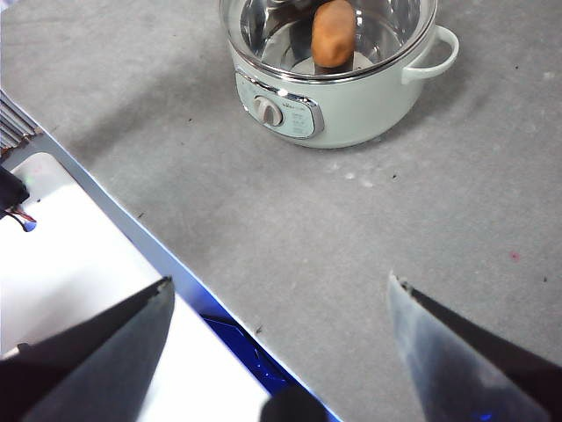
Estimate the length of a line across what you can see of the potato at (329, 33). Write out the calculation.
True size ~ 5.0 cm
Edges: (313, 33), (354, 33)
Apparent size = 354 - 313 = 41 px
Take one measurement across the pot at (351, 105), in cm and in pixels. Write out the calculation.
True size ~ 22.6 cm
Edges: (234, 74), (440, 74)
Apparent size = 440 - 234 = 206 px
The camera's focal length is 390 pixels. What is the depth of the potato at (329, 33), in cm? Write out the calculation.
Depth = focal length * true size / apparent size = 390 * 5.0 / 41 = 47.6 cm
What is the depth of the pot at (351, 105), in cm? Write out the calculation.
Depth = focal length * true size / apparent size = 390 * 22.6 / 206 = 42.8 cm
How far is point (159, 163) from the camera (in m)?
0.547
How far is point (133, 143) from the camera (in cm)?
56.7
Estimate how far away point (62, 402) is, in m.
0.073
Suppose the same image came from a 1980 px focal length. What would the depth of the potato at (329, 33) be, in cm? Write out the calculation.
Depth = focal length * true size / apparent size = 1980 * 5.0 / 41 = 241.5 cm
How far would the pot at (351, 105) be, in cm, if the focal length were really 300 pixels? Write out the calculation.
Depth = focal length * true size / apparent size = 300 * 22.6 / 206 = 32.9 cm
